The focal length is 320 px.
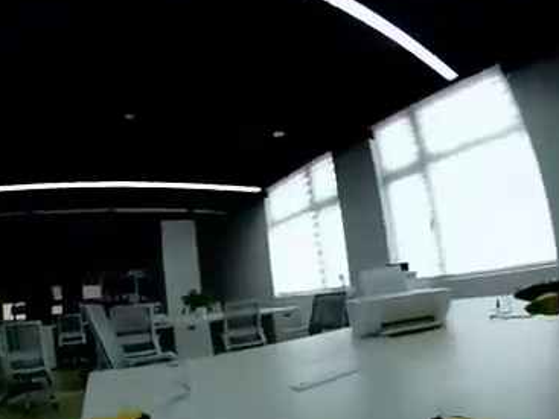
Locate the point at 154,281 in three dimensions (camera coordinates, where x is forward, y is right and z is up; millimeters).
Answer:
(5366, -2272, -1226)

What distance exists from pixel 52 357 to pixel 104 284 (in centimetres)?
158.4

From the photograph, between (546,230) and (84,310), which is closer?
(84,310)

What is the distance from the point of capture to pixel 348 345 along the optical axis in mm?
1034

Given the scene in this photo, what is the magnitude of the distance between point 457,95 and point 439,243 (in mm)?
1461

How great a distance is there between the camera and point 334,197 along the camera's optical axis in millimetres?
3968

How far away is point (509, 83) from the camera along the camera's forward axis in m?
2.162

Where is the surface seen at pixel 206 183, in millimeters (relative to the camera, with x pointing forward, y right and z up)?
(4458, -1029, 386)

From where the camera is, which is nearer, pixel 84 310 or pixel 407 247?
pixel 84 310

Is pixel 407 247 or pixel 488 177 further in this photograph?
pixel 407 247

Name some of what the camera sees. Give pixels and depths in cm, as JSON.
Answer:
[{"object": "long flat white strip", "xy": [313, 383], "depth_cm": 62.7}, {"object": "white printer", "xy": [398, 310], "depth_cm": 118.2}]

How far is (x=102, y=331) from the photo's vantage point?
1192mm

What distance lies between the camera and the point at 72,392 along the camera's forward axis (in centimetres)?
274.7

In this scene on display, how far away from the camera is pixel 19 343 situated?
231.3 cm

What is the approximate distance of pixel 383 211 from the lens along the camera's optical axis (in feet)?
10.616

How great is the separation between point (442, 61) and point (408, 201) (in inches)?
57.28

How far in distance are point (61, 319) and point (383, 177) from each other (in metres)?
5.080

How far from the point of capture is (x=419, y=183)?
2951mm
